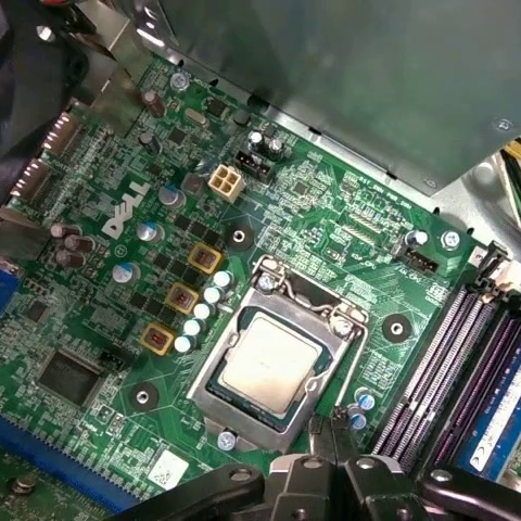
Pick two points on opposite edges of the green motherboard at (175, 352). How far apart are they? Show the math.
Physical size ≈ 15.9 cm
Edge pixels: (105, 476), (299, 137)
Apparent size = sqrt((299 - 105)^2 + (476 - 137)^2) = 391 px
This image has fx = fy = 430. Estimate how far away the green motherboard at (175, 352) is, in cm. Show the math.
Depth = focal length * physical size / apparent size = 430 * 15.9 / 391 = 17.5 cm
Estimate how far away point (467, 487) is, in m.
0.10
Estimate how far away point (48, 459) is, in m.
0.16
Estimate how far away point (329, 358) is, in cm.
17.2
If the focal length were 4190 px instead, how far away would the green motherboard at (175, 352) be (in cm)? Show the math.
Depth = focal length * physical size / apparent size = 4190 * 15.9 / 391 = 170.4 cm
